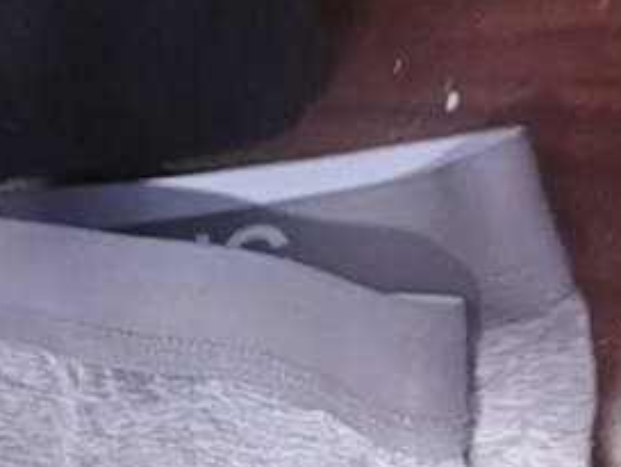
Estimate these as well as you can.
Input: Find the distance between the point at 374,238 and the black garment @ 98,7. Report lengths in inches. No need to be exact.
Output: 3
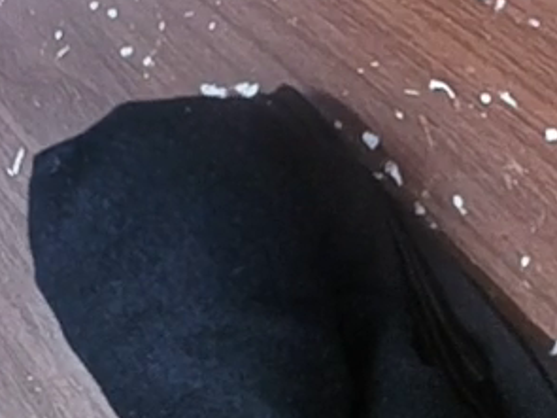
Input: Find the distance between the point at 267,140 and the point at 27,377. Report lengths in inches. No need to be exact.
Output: 4
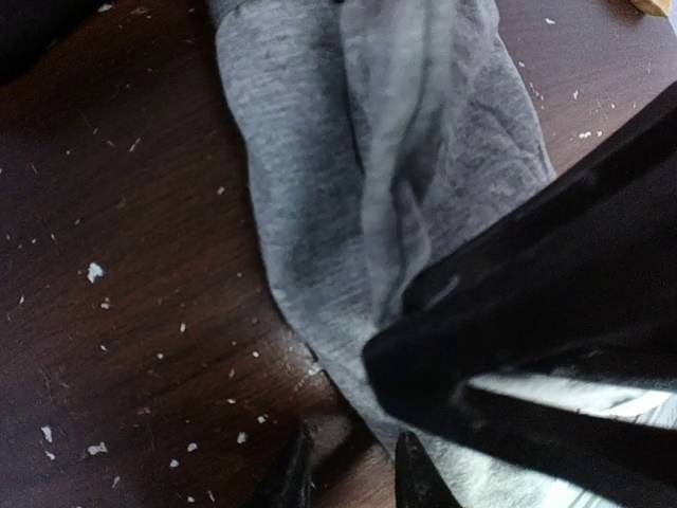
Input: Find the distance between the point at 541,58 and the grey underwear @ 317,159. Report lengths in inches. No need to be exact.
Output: 5
